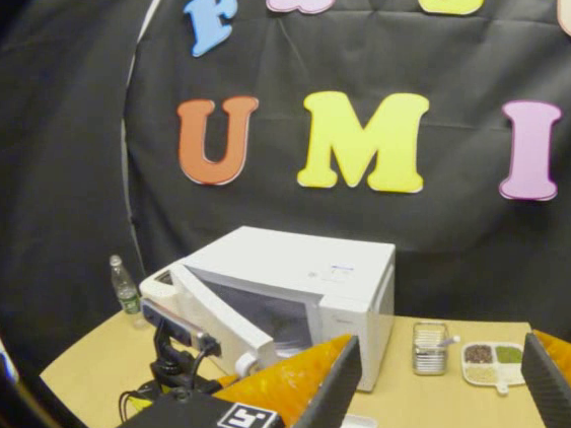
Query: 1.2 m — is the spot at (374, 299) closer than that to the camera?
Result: Yes.
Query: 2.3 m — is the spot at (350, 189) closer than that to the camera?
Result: Yes.
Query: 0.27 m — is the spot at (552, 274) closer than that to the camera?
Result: No.
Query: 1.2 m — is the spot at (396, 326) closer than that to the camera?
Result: Yes.
